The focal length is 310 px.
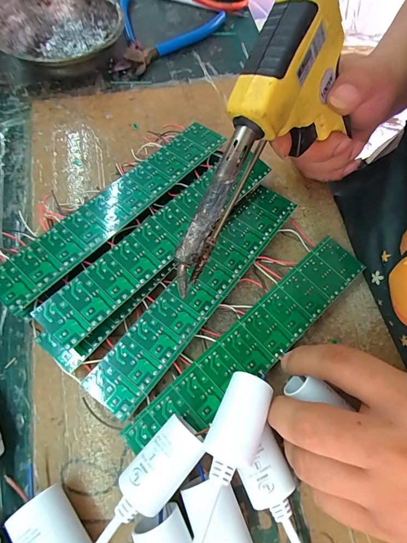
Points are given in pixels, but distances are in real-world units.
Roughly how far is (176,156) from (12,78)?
224 mm

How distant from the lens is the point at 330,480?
0.141 m

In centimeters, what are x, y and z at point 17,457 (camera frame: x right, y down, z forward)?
(-11.6, 11.9, 20.9)

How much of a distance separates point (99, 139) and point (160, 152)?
83 millimetres

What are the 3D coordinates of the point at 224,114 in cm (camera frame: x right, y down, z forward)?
(2.3, -16.1, 32.3)

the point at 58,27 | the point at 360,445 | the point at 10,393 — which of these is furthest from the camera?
the point at 58,27

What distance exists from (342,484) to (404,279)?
0.128 metres

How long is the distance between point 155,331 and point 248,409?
85 mm

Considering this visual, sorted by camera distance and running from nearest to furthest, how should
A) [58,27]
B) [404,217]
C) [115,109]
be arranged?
[404,217], [115,109], [58,27]

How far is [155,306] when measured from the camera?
227 mm

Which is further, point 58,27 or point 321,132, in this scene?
point 58,27

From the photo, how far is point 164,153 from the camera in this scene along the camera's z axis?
265 mm

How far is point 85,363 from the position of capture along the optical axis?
0.216 m

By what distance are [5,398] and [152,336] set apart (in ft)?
0.351

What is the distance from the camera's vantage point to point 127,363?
0.211m

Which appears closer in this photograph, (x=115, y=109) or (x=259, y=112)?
(x=259, y=112)

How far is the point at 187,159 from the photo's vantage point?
259 mm

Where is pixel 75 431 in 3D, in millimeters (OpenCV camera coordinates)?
(-81, 104, 209)

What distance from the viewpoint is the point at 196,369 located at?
20.7 cm

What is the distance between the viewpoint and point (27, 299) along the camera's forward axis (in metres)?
0.211

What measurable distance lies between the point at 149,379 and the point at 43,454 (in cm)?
7.9

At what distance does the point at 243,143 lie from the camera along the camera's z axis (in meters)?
0.176
